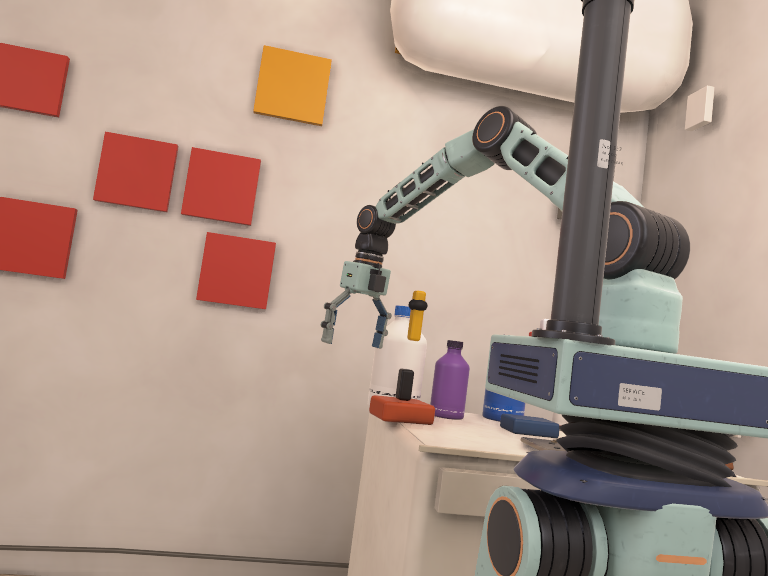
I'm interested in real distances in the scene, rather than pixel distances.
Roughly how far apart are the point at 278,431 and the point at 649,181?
1.807 meters

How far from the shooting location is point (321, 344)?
2.142 meters

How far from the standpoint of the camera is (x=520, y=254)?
230.3cm

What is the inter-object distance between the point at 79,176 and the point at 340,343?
43.71 inches

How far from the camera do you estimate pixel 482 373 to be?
7.368 feet

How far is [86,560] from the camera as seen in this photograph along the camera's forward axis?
6.428 feet

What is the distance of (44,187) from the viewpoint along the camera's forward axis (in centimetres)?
200.5

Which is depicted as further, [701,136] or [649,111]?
[649,111]

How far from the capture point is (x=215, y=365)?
6.795ft

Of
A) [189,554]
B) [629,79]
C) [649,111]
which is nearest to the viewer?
[189,554]

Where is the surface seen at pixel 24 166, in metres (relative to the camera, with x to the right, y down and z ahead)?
(-1.262, -0.427, 1.998)

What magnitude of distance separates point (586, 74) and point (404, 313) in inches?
41.49

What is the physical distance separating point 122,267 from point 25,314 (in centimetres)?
35.4

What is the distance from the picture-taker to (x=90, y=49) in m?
2.059

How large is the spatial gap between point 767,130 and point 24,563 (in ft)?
9.260

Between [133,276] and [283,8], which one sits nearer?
[133,276]

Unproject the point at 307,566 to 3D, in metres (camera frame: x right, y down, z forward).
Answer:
(-0.281, 1.021, 2.086)

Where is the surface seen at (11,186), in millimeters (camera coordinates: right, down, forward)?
(-1301, -354, 1987)

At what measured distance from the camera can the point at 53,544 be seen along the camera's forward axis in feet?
6.379

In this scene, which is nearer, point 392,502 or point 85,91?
point 392,502

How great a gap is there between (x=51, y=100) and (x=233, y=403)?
1249 mm

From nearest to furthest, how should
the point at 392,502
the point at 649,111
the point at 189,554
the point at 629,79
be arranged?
1. the point at 392,502
2. the point at 189,554
3. the point at 629,79
4. the point at 649,111

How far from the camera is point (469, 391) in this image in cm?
223.2
